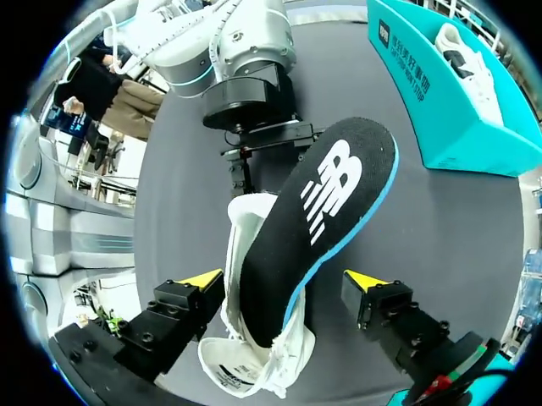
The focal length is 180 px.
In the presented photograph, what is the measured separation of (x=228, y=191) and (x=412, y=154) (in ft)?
0.947

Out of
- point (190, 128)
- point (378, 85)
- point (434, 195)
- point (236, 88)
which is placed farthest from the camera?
point (190, 128)

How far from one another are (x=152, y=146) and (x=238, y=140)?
378 mm

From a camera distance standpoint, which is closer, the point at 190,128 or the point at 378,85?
the point at 378,85

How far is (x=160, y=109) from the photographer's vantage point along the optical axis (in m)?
0.415

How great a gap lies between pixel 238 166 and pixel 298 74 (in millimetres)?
233

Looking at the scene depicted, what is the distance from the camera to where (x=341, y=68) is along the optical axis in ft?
0.819

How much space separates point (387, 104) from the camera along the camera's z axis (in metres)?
0.218

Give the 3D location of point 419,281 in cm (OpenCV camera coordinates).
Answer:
(18.3, 9.9, 17.4)

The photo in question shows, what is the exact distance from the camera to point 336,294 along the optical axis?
0.207 m

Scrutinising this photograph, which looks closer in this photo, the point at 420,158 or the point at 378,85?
the point at 420,158

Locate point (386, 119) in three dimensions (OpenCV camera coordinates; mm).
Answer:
(157, -136, 216)

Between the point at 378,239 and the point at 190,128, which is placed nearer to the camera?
the point at 378,239

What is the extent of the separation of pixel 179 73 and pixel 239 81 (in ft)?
0.612

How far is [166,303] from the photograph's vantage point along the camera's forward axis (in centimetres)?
6.3

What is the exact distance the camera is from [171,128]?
1.189ft

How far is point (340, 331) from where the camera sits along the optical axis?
0.196 m

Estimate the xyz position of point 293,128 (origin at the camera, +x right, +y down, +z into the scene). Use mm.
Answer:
(9, -78, 164)

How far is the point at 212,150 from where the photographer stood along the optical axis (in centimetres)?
29.9

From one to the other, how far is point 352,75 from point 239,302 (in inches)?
15.19

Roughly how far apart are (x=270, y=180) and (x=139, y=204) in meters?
0.393

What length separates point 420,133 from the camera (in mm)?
186

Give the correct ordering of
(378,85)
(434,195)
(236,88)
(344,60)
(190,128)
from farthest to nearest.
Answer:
(190,128) > (344,60) > (378,85) > (434,195) > (236,88)
